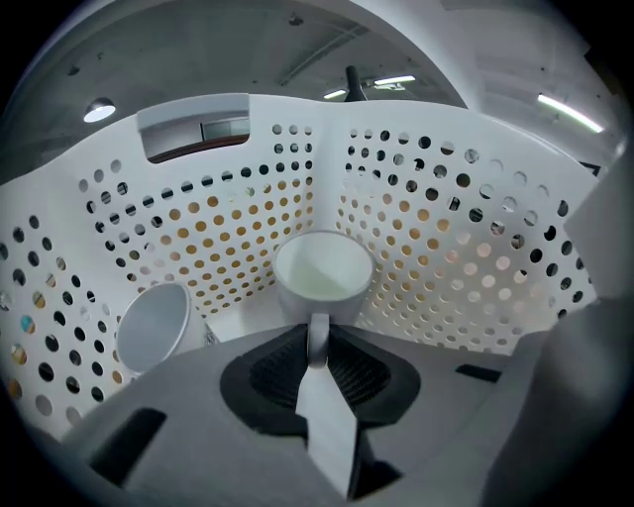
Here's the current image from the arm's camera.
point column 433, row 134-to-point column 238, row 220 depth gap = 5cm.
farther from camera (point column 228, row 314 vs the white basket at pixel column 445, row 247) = Point column 228, row 314.
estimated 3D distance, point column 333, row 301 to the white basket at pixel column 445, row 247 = 9cm.
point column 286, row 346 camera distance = 6cm.
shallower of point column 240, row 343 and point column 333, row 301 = Point column 240, row 343.
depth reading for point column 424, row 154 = 8cm.
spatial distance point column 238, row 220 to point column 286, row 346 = 11cm.
